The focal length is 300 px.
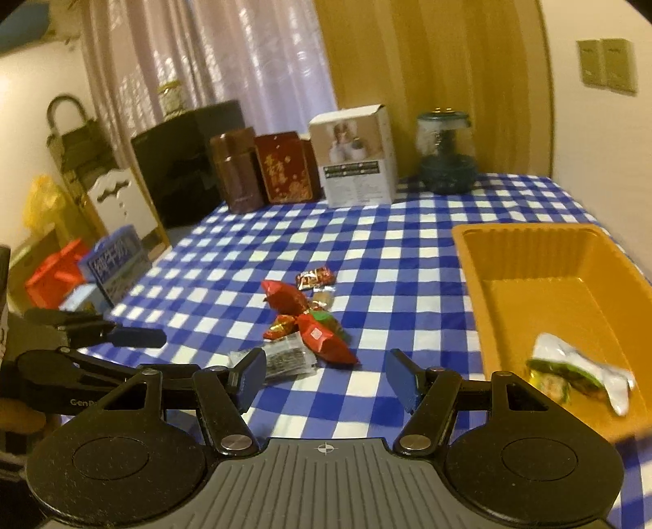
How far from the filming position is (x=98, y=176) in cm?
169.1

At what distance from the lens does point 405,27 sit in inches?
17.81

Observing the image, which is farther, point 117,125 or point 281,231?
point 117,125

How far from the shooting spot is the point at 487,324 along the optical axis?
0.672 feet

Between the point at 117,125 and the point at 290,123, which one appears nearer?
the point at 290,123

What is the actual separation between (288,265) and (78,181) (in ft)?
6.806

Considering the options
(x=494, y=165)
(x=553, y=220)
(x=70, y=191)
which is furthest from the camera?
(x=70, y=191)

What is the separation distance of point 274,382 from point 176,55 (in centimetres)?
183.3

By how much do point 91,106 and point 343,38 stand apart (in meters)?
2.239

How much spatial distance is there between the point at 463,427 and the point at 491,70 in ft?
2.209

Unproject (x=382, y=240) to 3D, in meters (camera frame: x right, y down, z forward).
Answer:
(0.090, -0.065, 0.468)

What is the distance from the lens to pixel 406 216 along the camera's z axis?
0.515m

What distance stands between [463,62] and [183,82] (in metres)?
1.532

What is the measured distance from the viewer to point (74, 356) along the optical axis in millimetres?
143

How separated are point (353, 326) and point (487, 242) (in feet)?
0.607

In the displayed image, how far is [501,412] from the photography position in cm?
6.3

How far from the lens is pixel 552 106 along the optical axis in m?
0.458

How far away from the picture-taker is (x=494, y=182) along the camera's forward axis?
22.35 inches

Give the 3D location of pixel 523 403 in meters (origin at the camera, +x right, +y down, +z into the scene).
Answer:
(0.058, 0.036, 0.070)

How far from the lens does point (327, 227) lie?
545 mm

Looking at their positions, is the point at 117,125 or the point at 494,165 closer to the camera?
the point at 494,165

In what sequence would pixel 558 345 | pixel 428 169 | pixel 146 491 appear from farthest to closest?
pixel 428 169 > pixel 558 345 > pixel 146 491

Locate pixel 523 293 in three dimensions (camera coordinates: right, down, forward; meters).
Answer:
(0.234, 0.014, 0.304)
